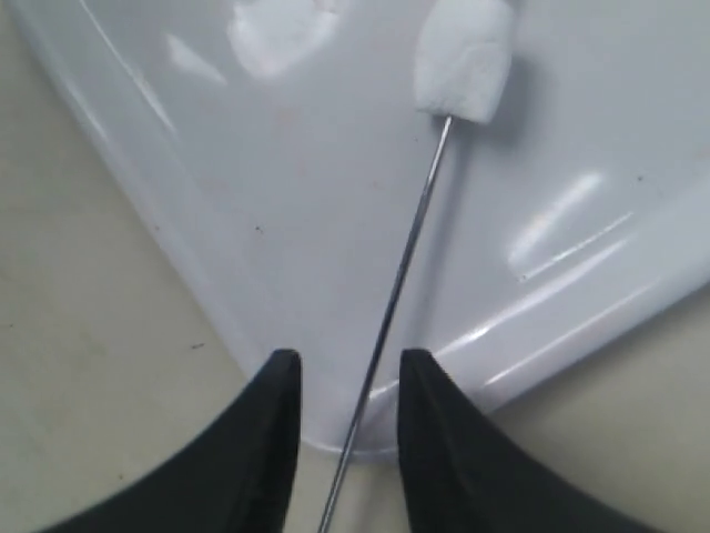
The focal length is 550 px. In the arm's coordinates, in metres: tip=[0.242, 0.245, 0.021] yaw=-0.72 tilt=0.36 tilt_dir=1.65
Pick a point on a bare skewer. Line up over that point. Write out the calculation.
Bare skewer: at (405, 255)
Going straight down, the gripper lands at: (378, 349)
Gap right in the picture ≈ 0.007 m
Gap up in the picture ≈ 0.026 m
Picture right, in the arm's axes = (cos(yaw), sin(yaw)) = (cos(-0.72), sin(-0.72)) = (0.752, -0.659)
Picture up, in the arm's axes = (-sin(yaw), cos(yaw)) = (0.659, 0.752)
Move = gap right × picture right + gap up × picture up = 0.007 × (0.752, -0.659) + 0.026 × (0.659, 0.752) = (0.022, 0.015) m
Goal = tip + move = (0.242, 0.245) + (0.022, 0.015) = (0.264, 0.260) m
Length of the move = √(0.022² + 0.015²) = 0.027 m
Lined up before the move (within 0.02 m)? 0.027 ≥ 0.02, so no
